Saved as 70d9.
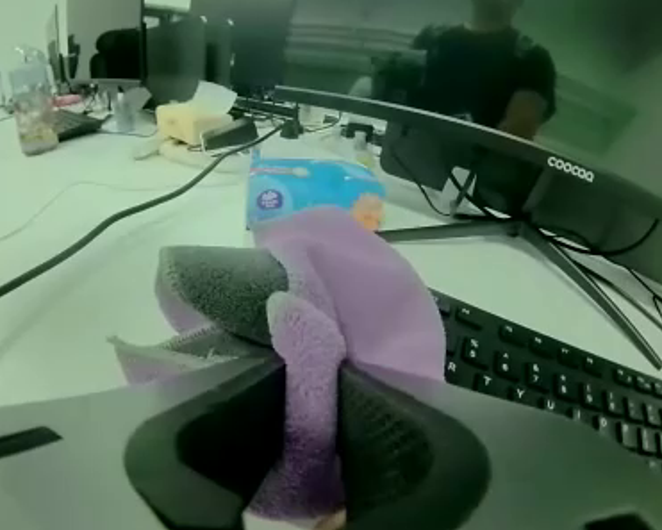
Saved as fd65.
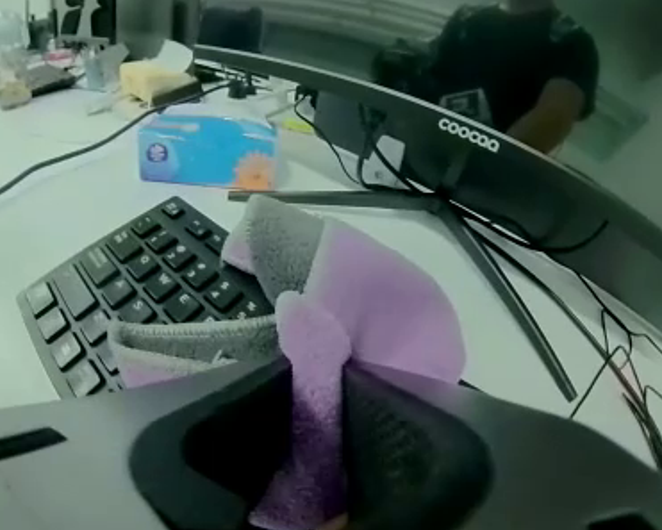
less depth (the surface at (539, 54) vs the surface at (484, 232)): the surface at (539, 54)
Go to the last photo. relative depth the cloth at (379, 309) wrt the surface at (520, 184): -14 cm
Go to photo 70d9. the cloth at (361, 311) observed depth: 12 cm
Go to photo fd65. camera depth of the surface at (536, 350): 20 cm
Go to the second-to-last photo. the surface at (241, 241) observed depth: 23 cm
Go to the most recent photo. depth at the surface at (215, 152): 23 cm
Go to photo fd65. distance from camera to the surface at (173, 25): 41 cm
